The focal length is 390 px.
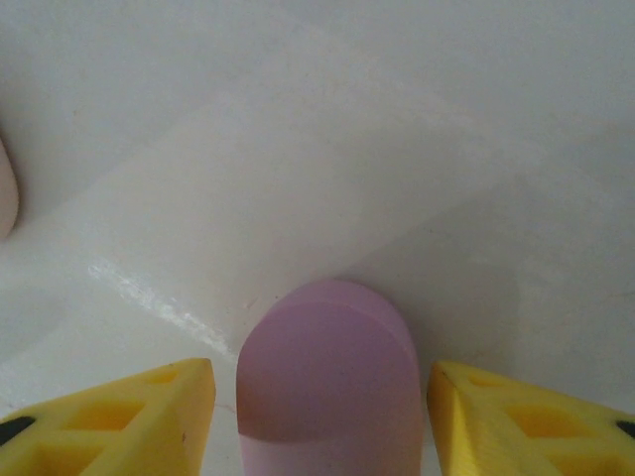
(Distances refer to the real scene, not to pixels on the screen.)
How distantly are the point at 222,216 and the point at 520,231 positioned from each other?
7.5 cm

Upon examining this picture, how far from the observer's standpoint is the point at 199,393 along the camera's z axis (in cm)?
8.4

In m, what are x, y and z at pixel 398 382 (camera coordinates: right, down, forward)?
(0.017, 0.030, 0.079)

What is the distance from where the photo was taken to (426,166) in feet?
0.304

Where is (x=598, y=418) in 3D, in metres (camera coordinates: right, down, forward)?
(0.047, 0.030, 0.064)

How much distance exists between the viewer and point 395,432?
0.080m

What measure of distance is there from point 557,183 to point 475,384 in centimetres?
4.9

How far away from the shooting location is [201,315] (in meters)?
0.111

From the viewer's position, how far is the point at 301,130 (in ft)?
0.319

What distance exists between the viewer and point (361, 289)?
9.5cm

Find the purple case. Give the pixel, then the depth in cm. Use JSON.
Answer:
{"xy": [324, 346], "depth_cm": 8.0}

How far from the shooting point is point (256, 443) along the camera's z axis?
0.272 feet

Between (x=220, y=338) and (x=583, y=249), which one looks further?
(x=220, y=338)

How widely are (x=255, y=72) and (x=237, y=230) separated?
1.60 inches

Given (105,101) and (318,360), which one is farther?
(105,101)

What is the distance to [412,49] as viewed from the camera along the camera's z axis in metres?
0.089

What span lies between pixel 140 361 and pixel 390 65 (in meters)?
0.109
